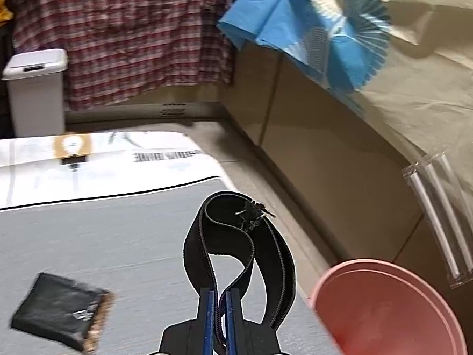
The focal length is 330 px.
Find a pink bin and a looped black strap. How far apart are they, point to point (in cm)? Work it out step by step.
Pink bin: pixel (398, 331), depth ≈ 46.7 cm
Looped black strap: pixel (230, 225), depth ≈ 13.0 cm
Offset in the image plane ≈ 34.4 cm
Depth offset = 46.7 - 13.0 = 33.7 cm
Total distance = √(offset in the image plane² + depth offset²) = √(34.4² + 33.7²) = 48.2 cm
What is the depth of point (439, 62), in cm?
39.1
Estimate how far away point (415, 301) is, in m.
0.439
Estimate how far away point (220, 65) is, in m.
1.155
